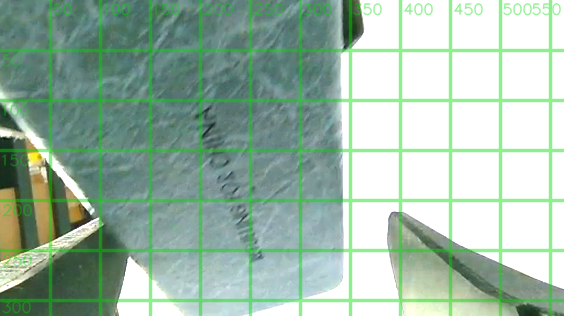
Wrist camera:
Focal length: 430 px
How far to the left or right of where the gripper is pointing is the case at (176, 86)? 13 millimetres to the left
